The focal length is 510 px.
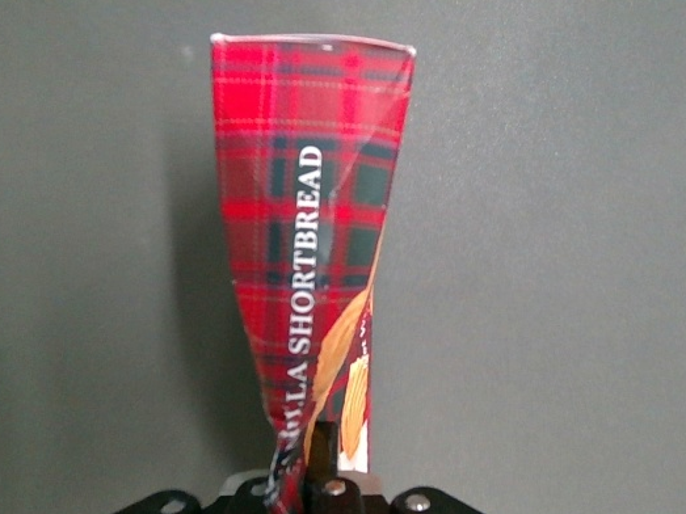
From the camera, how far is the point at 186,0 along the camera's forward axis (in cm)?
22.0

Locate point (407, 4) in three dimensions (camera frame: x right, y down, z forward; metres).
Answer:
(0.028, -0.110, 0.226)

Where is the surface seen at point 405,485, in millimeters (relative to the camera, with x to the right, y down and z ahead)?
(31, 114, 246)

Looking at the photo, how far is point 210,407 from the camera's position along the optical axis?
0.237m

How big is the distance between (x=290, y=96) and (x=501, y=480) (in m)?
0.222

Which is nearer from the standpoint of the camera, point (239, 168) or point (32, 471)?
point (239, 168)

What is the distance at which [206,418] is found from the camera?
23.7 centimetres

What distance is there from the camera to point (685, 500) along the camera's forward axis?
25.6 cm

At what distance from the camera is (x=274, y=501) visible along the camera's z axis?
106mm

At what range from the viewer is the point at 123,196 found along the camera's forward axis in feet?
0.741

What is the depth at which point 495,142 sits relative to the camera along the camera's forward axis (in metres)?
0.234

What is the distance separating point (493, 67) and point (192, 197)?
14.7cm

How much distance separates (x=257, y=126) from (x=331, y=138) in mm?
16

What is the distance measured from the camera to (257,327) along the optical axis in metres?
0.112

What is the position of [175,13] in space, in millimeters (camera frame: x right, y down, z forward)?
(-71, -103, 221)

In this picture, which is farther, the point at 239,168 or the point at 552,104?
the point at 552,104

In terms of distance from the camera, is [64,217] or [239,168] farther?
[64,217]

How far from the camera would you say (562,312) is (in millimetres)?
243

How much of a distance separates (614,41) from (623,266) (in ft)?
0.339

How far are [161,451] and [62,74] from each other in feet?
0.574
